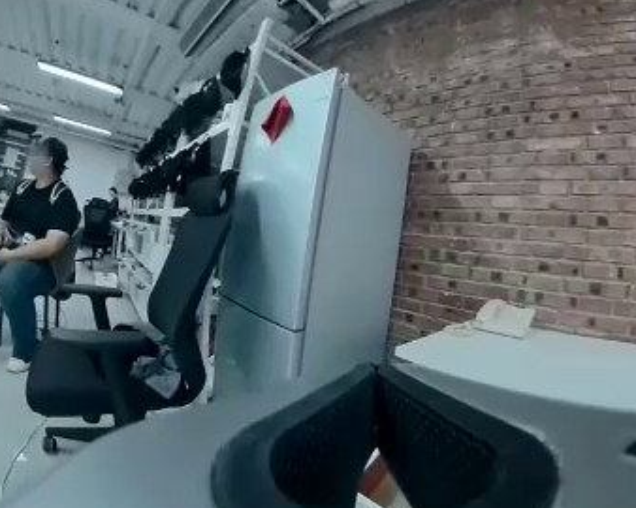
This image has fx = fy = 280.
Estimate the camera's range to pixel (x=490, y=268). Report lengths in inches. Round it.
It's about 38 inches away.
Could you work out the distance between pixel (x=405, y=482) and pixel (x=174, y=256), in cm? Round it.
118 centimetres
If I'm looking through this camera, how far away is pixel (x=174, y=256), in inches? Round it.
That's 43 inches.
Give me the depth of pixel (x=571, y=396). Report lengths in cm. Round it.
Roughly 34 centimetres from the viewpoint.
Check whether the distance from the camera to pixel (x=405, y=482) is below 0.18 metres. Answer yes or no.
yes
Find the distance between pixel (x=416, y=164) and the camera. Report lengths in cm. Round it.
122 centimetres or so.
